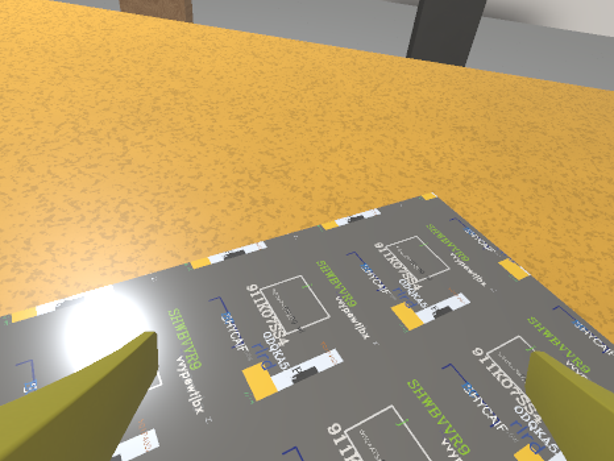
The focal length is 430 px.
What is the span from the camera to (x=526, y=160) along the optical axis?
27.4 cm

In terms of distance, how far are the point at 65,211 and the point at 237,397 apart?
128 mm

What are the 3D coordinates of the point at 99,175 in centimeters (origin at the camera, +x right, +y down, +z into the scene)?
(-10.3, -2.7, 21.8)

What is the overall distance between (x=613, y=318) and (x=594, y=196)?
0.098 metres

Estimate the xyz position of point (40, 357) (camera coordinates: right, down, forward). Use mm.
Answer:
(-76, 36, 125)

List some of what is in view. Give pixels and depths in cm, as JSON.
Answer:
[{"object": "book", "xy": [326, 358], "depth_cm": 13.3}]

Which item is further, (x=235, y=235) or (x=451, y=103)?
(x=451, y=103)

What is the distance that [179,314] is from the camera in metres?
0.141

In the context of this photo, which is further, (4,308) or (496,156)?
(496,156)

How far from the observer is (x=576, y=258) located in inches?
8.06

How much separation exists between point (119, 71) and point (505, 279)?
28.9cm

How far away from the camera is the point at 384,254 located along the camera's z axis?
171mm

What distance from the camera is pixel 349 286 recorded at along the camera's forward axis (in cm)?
15.7

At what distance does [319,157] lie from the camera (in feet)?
0.826

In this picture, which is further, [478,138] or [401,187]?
[478,138]

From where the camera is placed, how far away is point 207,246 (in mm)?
187

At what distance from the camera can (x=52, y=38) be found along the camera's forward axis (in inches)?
13.67

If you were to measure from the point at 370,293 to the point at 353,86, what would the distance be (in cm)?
22.6
